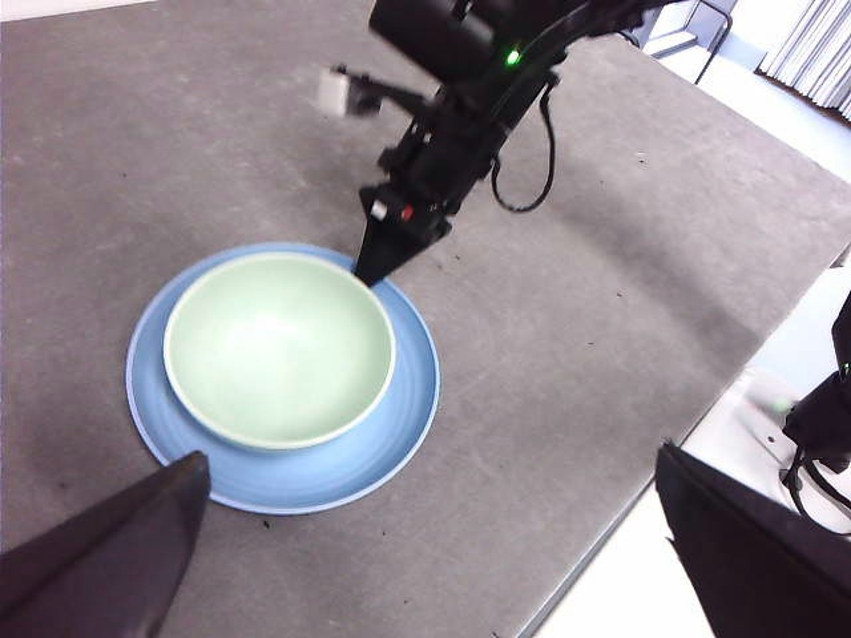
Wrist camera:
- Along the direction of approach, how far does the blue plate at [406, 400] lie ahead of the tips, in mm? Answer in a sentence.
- In the gripper's forward direction, the gap from the tips to the blue plate at [406, 400] measures 294 mm.
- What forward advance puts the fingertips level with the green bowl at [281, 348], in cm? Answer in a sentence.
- The approach depth from the fingertips to the green bowl at [281, 348] is about 31.0 cm.
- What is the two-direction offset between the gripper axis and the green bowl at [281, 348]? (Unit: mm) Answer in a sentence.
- The gripper should go 116 mm to the left and 107 mm down.
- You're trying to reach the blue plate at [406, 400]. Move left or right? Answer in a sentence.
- The lateral correction needed for the blue plate at [406, 400] is to the left.
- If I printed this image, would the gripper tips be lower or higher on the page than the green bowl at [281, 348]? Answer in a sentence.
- The gripper tips are lower in the image.
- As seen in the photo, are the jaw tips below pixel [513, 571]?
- No.
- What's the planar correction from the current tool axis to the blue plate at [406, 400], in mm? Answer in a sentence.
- The gripper should go 23 mm to the left and 143 mm down.
